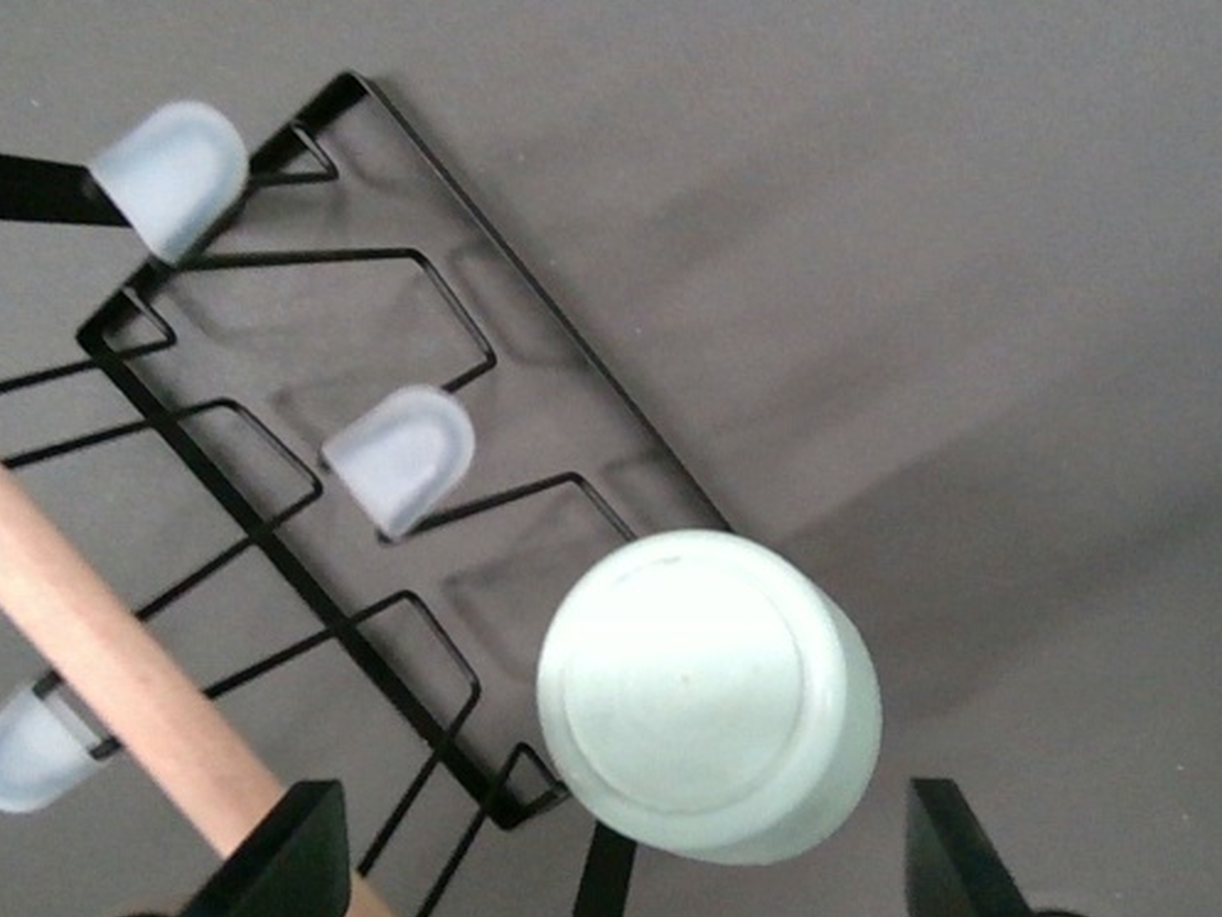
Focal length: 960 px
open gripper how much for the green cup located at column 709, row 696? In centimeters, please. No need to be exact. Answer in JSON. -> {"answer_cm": 7}
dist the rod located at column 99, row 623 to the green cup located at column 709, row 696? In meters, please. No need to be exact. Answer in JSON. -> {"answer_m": 0.10}
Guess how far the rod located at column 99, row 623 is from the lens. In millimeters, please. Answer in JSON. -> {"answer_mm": 152}
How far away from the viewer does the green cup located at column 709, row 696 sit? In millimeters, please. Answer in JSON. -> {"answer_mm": 162}
